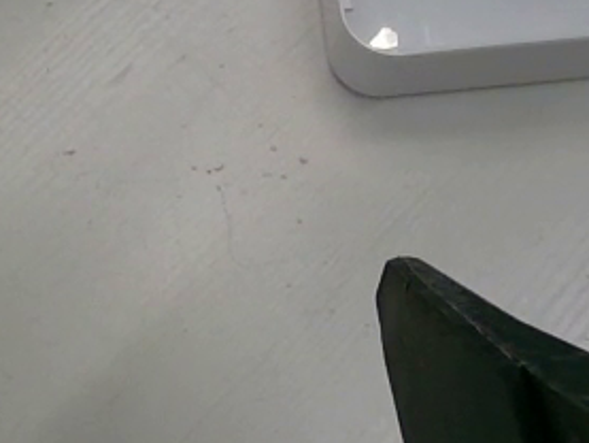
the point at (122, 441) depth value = 29.7 centimeters.
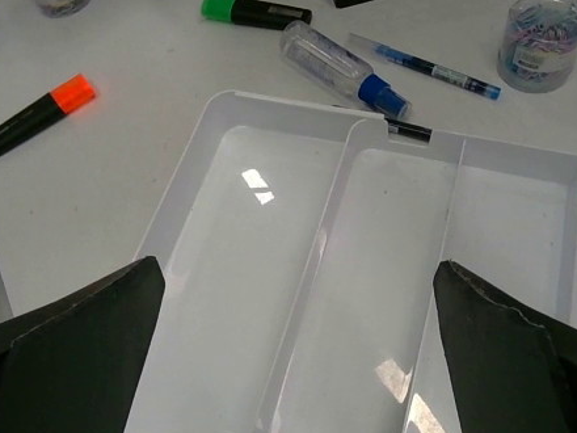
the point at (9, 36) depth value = 53.9 centimeters.
